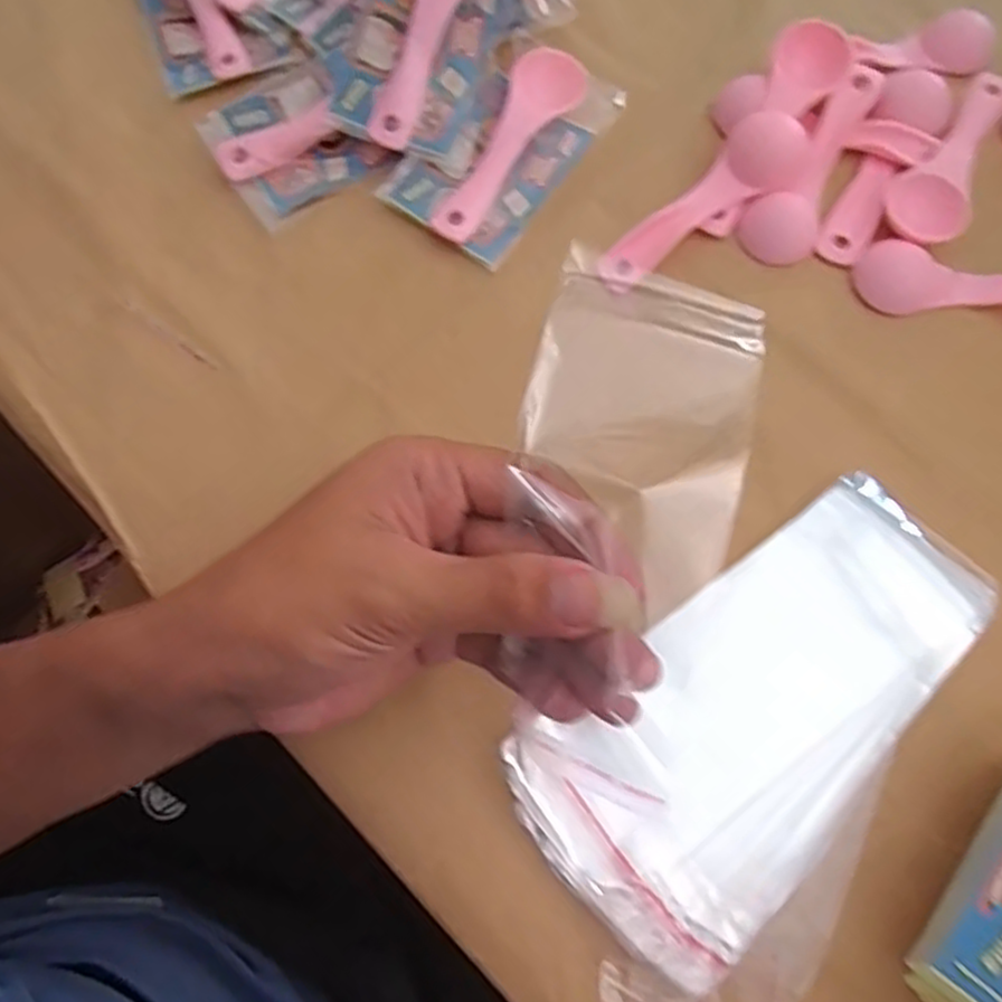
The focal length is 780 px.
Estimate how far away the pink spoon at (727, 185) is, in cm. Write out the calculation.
Opposite edges: (624, 287), (796, 119)
Real span across the line of sight: about 10.9 cm
Apparent span = sqrt((796 - 624)^2 + (287 - 119)^2) = 240 px
Distance from the camera = focal length * real span / apparent span = 780 * 10.9 / 240 = 35.4 cm
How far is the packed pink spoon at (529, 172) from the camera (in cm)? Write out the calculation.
Opposite edges: (575, 59), (435, 232)
Real span across the line of sight: about 10.5 cm
Apparent span = sqrt((575 - 435)^2 + (232 - 59)^2) = 223 px
Distance from the camera = focal length * real span / apparent span = 780 * 10.5 / 223 = 36.7 cm
